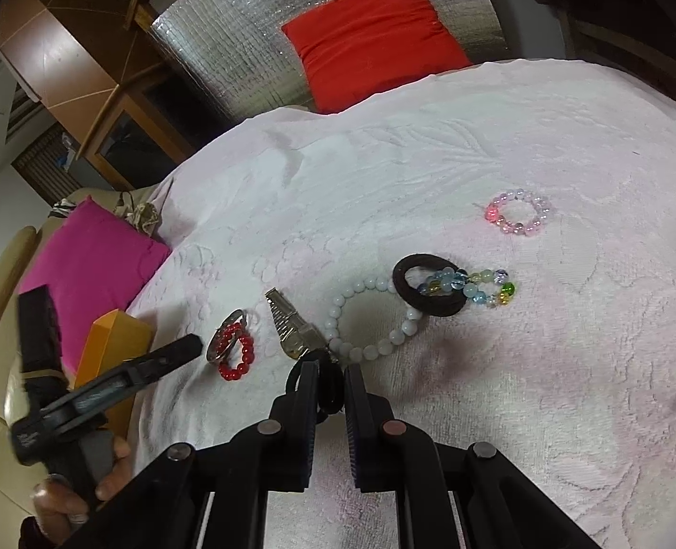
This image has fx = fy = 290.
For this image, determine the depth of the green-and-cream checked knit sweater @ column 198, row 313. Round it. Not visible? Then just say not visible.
not visible
Compare pixel column 336, row 77 with pixel column 83, row 263: which one is closer to the camera?
pixel column 83, row 263
Which of the watch @ column 291, row 330 and pixel column 224, row 141 is at the greater distance from the camera? Not visible? Then just say not visible.
pixel column 224, row 141
Which is the far one, the silver padded panel @ column 235, row 54 or pixel column 129, row 288? Not visible? Then just say not visible.
the silver padded panel @ column 235, row 54
